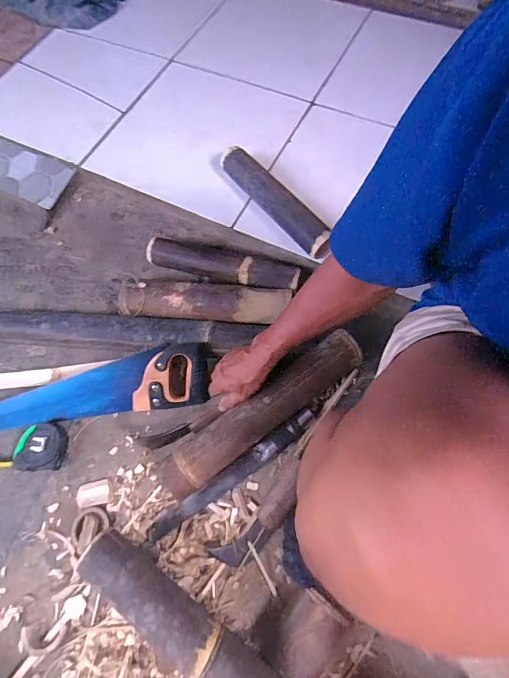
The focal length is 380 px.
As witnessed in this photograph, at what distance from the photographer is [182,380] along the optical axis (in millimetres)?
670

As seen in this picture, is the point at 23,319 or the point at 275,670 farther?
the point at 23,319

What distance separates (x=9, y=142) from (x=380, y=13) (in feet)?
3.292

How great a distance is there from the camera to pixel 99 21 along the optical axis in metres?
1.001

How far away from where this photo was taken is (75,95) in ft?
3.058

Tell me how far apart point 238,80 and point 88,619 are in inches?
45.53

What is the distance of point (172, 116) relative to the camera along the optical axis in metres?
0.881

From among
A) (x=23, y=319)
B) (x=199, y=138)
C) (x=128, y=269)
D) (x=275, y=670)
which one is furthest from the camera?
(x=199, y=138)

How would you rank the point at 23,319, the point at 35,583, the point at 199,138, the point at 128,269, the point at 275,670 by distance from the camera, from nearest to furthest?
the point at 275,670
the point at 35,583
the point at 23,319
the point at 128,269
the point at 199,138

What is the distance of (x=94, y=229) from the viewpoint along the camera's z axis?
837 millimetres

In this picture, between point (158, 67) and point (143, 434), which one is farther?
point (158, 67)

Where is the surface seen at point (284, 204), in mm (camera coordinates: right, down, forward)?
(58, -261, 728)

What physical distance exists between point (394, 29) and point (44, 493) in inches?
52.14

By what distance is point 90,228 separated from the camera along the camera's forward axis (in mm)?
837

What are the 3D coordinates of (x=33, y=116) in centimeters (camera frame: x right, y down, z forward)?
(-54.3, -54.9, 90.7)

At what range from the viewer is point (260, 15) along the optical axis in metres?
1.036

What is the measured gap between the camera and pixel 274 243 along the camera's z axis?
29.58 inches

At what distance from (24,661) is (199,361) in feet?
1.673

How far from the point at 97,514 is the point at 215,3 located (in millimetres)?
1345

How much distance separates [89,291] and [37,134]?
0.452 m

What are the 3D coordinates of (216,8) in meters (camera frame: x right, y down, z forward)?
(-0.110, -0.953, 1.054)

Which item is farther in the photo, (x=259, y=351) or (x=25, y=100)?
(x=25, y=100)

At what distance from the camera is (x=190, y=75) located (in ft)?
3.060
